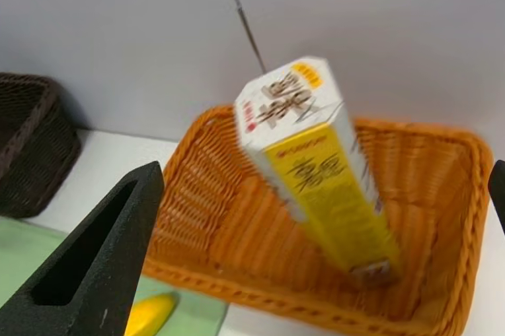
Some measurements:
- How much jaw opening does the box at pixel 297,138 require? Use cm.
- About 5.6cm
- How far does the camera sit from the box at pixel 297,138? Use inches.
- About 8.8in
